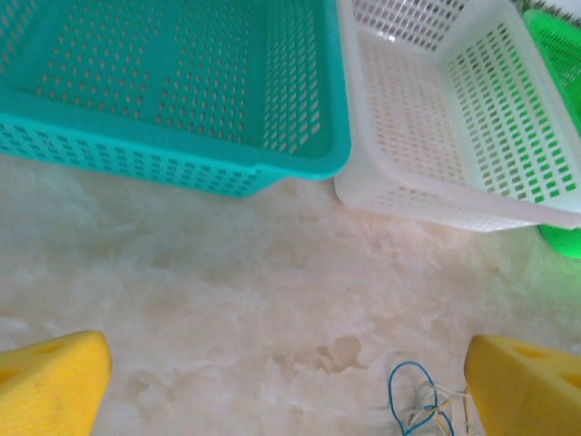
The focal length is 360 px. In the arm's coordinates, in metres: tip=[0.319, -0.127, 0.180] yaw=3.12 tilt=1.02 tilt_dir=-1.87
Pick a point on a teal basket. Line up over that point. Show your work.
Teal basket: pixel (212, 95)
Where the gripper would land: (182, 388)
Error right in the image: about -0.009 m, after correcting for the viewing angle (in raw pixels, the point is right of the landing spot)
Error up in the image: about 0.249 m
Image right, in the arm's axes = (cos(yaw), sin(yaw)) = (cos(3.12), sin(3.12)) = (-1.000, 0.022)
Image up, in the arm's axes = (-sin(yaw), cos(yaw)) = (-0.022, -1.000)
Move = error right * image right + error up * image up = -0.009 * (-1.000, 0.022) + 0.249 * (-0.022, -1.000) = (0.004, -0.249) m
New position = tip + move = (0.319, -0.127) + (0.004, -0.249) = (0.323, -0.376) m
Distance to move = sqrt(0.004^2 + (-0.249)^2) = 0.249 m
Lined up to begin with (within 0.02 m)? 0.249 >= 0.02, so no
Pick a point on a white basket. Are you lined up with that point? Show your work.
White basket: pixel (467, 143)
Where the gripper would land: (182, 388)
Error right in the image: about 0.305 m
Error up in the image: about 0.286 m
Image right, in the arm's axes = (cos(yaw), sin(yaw)) = (cos(3.12), sin(3.12)) = (-1.000, 0.022)
Image up, in the arm's axes = (-sin(yaw), cos(yaw)) = (-0.022, -1.000)
Move = error right * image right + error up * image up = 0.305 * (-1.000, 0.022) + 0.286 * (-0.022, -1.000) = (-0.311, -0.279) m
New position = tip + move = (0.319, -0.127) + (-0.311, -0.279) = (0.008, -0.406) m
Distance to move = sqrt((-0.311)^2 + (-0.279)^2) = 0.418 m
Lined up (within 0.02 m)? 0.418 >= 0.02, so no
